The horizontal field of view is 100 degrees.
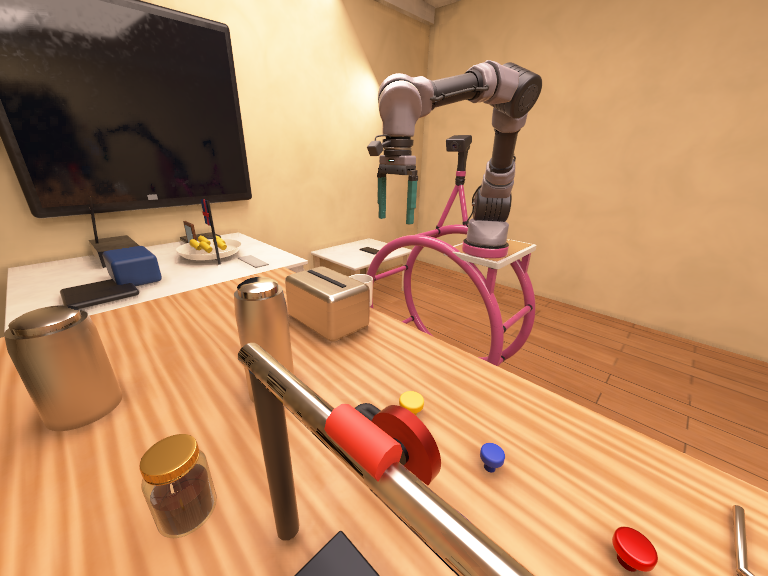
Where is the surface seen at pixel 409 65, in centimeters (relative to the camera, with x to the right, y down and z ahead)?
(26.7, -233.2, 337.4)

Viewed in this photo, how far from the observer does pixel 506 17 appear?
9.577 feet

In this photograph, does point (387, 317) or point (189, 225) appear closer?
point (387, 317)

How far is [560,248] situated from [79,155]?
11.969ft

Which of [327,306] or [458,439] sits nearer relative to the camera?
[458,439]

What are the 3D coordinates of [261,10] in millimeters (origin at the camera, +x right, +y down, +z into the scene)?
(-859, -1946, 2257)

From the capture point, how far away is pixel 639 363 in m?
2.323

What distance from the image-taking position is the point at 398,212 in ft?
12.831

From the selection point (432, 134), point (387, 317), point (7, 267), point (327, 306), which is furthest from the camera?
point (432, 134)

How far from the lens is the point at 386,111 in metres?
0.674

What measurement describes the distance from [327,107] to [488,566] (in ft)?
10.603

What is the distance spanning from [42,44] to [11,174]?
0.657 m

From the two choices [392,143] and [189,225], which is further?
[189,225]

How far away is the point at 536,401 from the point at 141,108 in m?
2.443

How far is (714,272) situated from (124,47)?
413.1 cm

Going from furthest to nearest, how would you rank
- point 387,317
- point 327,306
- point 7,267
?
point 7,267
point 387,317
point 327,306

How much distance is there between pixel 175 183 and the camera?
6.823ft

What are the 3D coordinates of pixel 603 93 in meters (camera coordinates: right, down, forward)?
(1.770, -1.569, 2.596)

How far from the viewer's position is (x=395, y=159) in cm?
71.6

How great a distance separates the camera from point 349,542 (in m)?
0.390

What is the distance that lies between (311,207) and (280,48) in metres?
1.206

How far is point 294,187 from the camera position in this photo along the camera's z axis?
2.824 m

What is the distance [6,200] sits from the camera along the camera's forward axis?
1.671 meters
